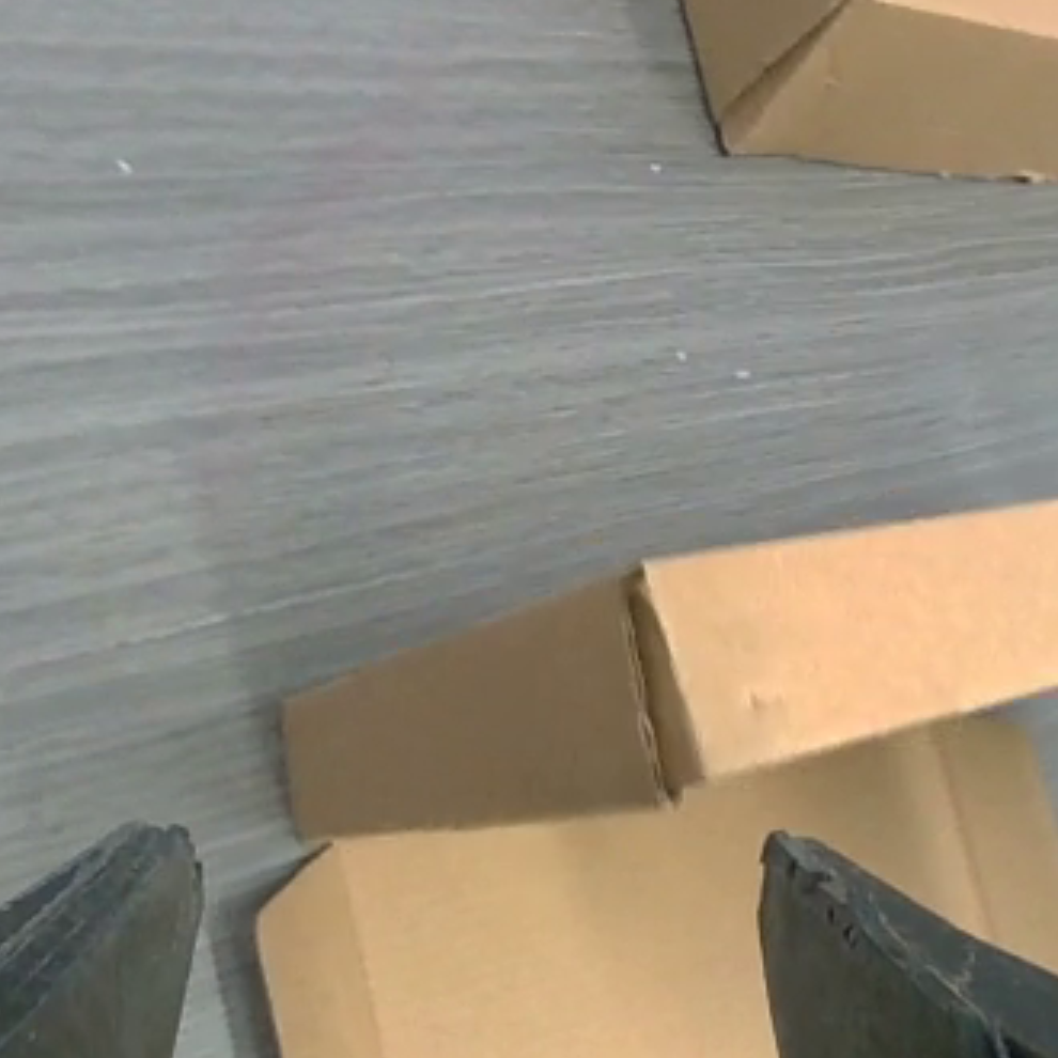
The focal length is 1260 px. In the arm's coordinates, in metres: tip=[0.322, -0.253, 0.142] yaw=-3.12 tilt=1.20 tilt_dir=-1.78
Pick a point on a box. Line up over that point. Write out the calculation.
Box: at (1037, 56)
Where the gripper would land: (177, 935)
Offset right in the image ≈ 0.220 m
Offset up in the image ≈ 0.258 m
Image right, in the arm's axes = (cos(yaw), sin(yaw)) = (cos(-3.12), sin(-3.12)) = (-1.000, -0.022)
Image up, in the arm's axes = (-sin(yaw), cos(yaw)) = (0.022, -1.000)
Move = offset right * image right + offset up * image up = 0.220 * (-1.000, -0.022) + 0.258 * (0.022, -1.000) = (-0.214, -0.263) m
Goal = tip + move = (0.322, -0.253) + (-0.214, -0.263) = (0.108, -0.516) m
Distance to move = sqrt((-0.214)^2 + (-0.263)^2) = 0.339 m
Already lined up (within 0.02 m)? 0.339 >= 0.02, so no
